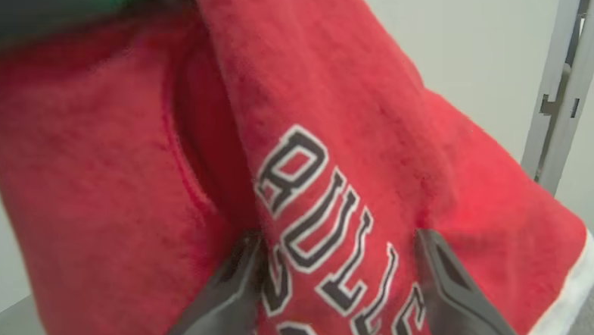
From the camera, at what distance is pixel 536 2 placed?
64.2cm

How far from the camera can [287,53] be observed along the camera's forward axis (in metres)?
0.09

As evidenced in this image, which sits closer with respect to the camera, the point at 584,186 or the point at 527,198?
the point at 527,198

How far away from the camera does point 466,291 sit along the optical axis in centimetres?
8.0

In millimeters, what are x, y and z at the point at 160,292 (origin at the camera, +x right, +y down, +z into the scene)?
(-34, 31, 93)

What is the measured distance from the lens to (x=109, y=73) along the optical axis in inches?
3.44

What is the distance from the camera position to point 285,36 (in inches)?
3.55

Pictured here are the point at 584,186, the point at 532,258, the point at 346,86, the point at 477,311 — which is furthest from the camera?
the point at 584,186

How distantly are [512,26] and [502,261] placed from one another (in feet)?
2.28

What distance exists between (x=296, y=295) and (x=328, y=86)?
0.06 meters

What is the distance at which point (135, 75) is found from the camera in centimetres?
9.0

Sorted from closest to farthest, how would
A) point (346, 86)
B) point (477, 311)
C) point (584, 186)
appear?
point (477, 311)
point (346, 86)
point (584, 186)

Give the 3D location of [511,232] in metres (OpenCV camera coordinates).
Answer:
(0.073, 0.022, 0.120)

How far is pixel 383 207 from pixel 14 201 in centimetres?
8.9

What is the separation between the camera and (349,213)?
9.5cm

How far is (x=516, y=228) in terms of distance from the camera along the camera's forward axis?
0.12 m

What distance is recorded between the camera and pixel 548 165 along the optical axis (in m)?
0.70

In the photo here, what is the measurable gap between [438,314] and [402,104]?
59mm

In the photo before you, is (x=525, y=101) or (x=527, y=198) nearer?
(x=527, y=198)

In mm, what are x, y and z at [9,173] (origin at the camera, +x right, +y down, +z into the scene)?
(-61, 2, 83)

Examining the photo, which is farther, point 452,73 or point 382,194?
point 452,73

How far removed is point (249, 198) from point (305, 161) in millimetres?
25

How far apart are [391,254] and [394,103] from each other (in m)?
0.04
